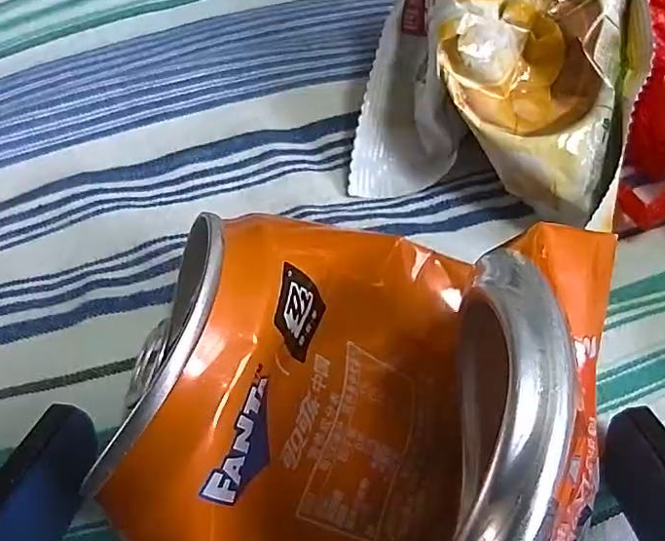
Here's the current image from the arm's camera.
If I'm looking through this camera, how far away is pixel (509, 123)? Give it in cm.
About 12.5cm from the camera.
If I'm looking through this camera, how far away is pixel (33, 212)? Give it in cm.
About 14.3cm from the camera.
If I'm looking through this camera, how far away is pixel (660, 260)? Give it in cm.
About 13.2cm from the camera.
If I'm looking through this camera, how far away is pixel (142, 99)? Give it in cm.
About 16.5cm from the camera.
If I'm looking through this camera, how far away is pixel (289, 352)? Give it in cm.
About 8.7cm from the camera.
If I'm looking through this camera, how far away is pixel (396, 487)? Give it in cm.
About 8.6cm from the camera.
